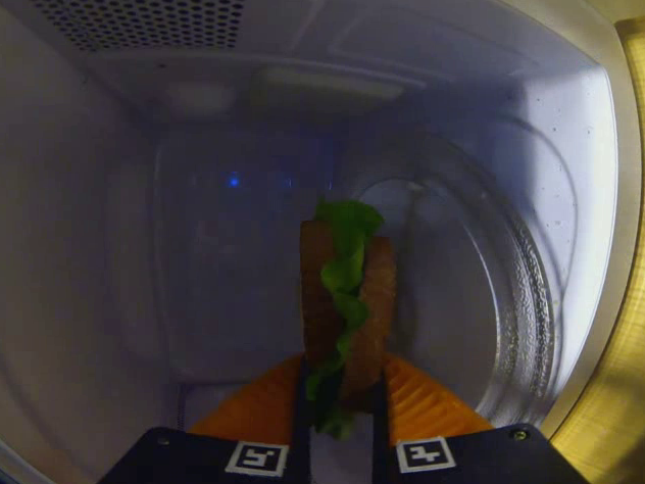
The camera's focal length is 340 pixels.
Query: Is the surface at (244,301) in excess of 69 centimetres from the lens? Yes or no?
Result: No
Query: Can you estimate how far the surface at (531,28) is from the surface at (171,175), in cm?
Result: My estimate is 28 centimetres.
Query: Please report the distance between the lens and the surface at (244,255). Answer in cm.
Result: It's about 30 centimetres away.
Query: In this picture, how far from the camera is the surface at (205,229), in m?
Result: Approximately 0.28 metres.
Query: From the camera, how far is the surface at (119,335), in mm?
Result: Its depth is about 205 millimetres.
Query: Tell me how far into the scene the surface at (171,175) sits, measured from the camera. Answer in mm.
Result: I'd estimate 258 millimetres.
